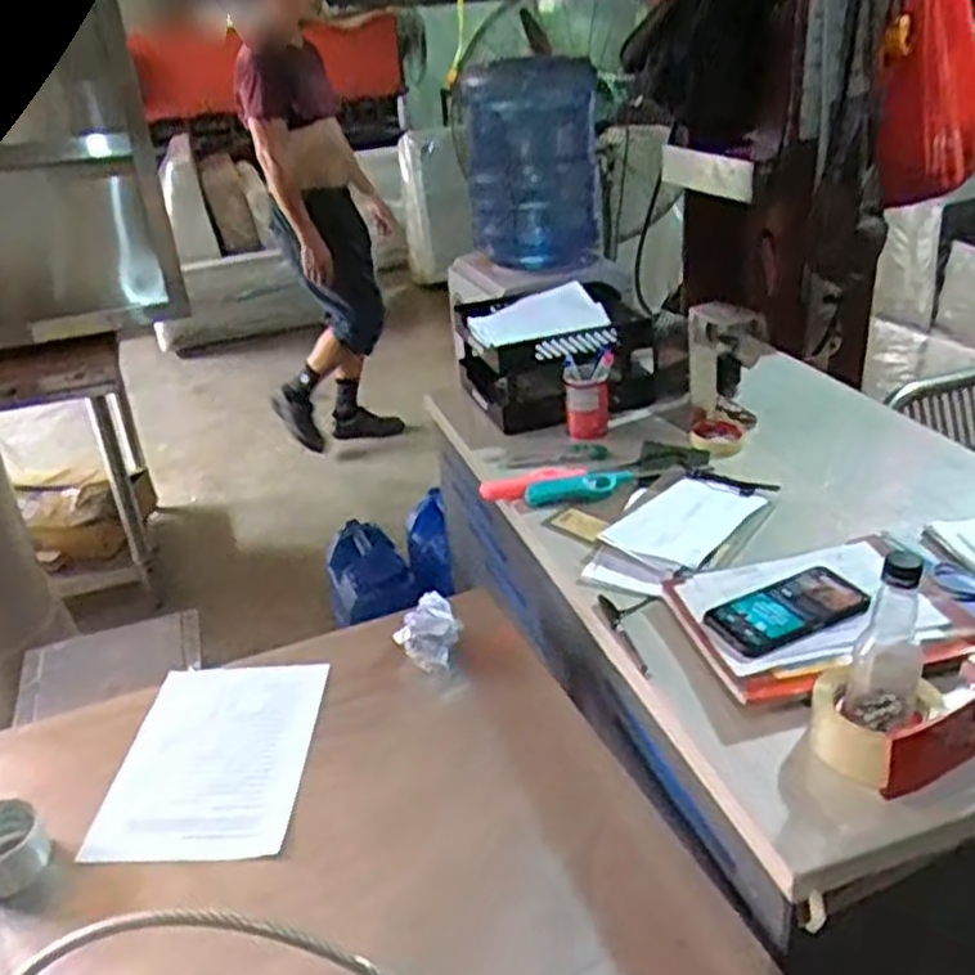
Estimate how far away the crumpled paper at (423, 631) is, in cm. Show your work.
Opposite edges: (449, 603), (405, 653)
Real size parallel to the image plane ≈ 8.8 cm
Size in pixels = sqrt((449 - 405)^2 + (653 - 603)^2) = 67 px
Focal length ≈ 910 px
Distance from the camera = focal length * real size / size in pixels = 910 * 8.8 / 67 = 119.5 cm
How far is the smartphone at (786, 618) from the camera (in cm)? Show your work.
Opposite edges: (721, 638), (851, 584)
Real size parallel to the image plane ≈ 15.2 cm
Size in pixels = sqrt((851 - 721)^2 + (638 - 584)^2) = 141 px
Distance from the camera = focal length * real size / size in pixels = 910 * 15.2 / 141 = 98.1 cm
